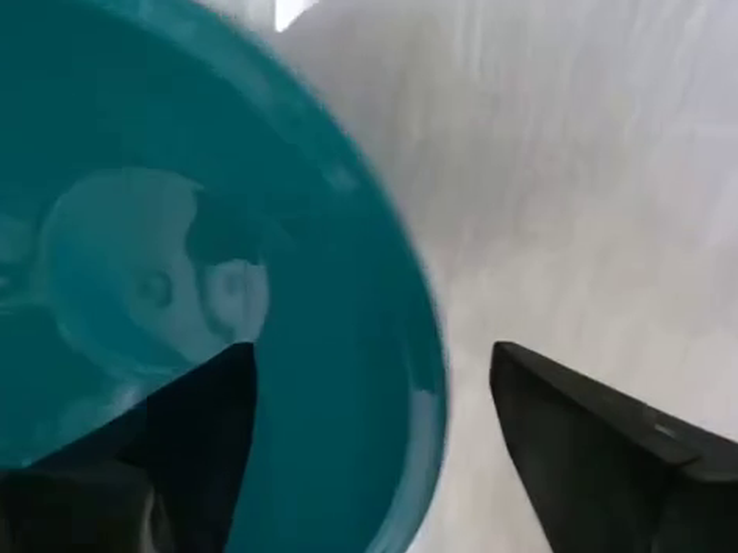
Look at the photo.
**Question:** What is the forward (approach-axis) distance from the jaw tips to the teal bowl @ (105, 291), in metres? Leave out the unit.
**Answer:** 0.045

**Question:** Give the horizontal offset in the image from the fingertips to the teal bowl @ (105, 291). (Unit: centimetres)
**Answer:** left: 7.7

